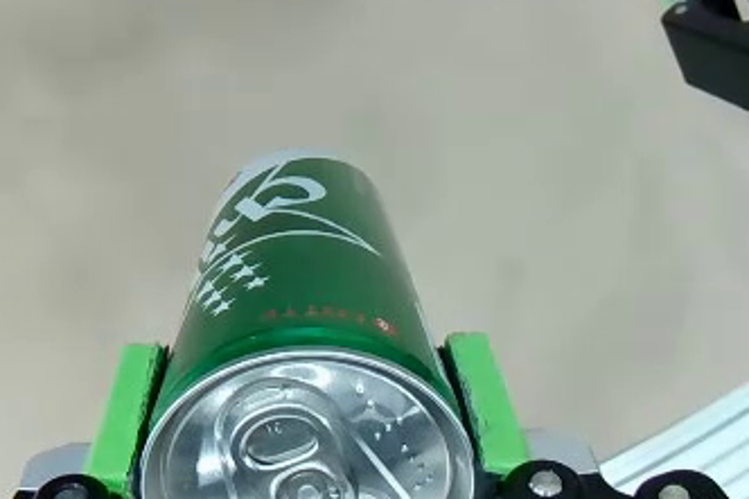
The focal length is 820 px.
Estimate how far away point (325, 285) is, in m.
0.133
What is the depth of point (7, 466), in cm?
49.3
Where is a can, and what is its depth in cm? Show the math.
Position in the image: (305, 473)
Edge pixels: (161, 382), (447, 382)
Apparent span = 447 - 161 = 286 px
True span: about 4.3 cm
Distance from the camera = focal length * true span / apparent span = 820 * 4.3 / 286 = 12.3 cm
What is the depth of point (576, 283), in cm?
45.9
